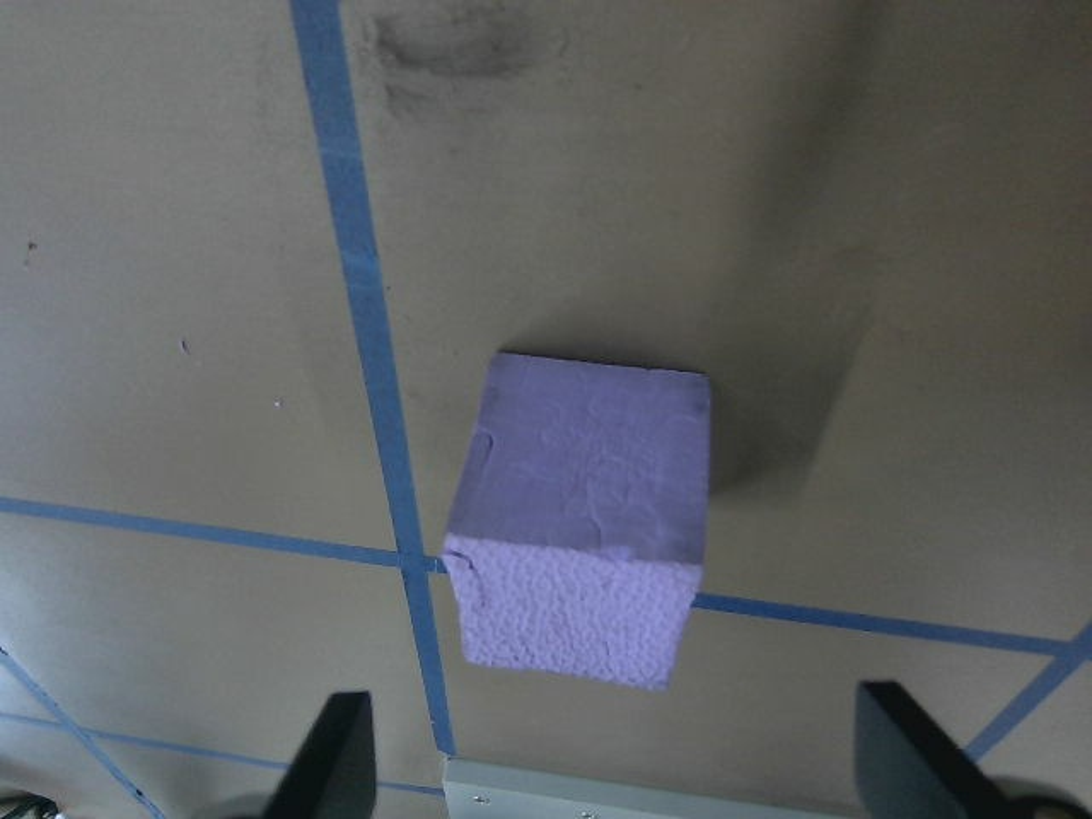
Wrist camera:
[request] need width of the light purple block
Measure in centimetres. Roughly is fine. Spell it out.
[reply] Six centimetres
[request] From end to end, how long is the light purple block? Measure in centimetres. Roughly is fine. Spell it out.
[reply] Eight centimetres
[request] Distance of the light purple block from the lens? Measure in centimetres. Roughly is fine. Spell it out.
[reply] Seventeen centimetres
